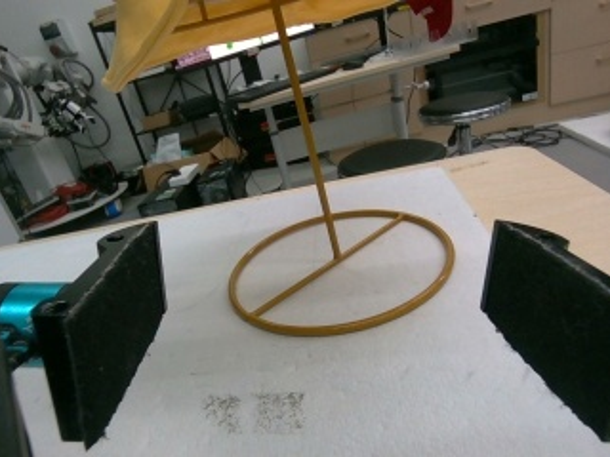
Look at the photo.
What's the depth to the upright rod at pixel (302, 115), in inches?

10.3 in

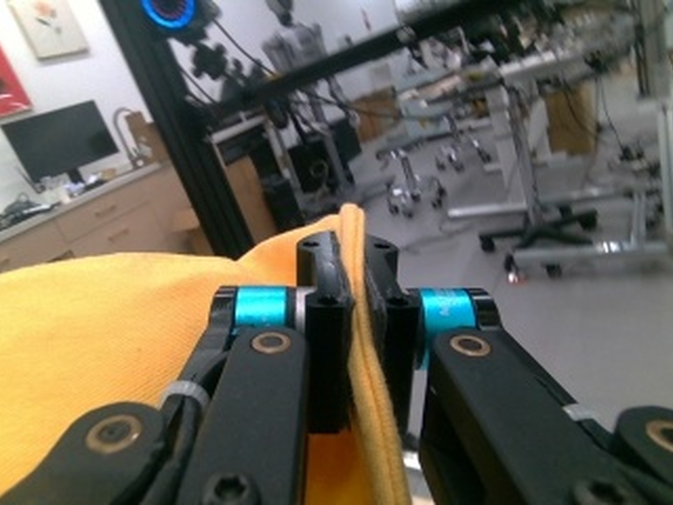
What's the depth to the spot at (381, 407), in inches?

3.2 in

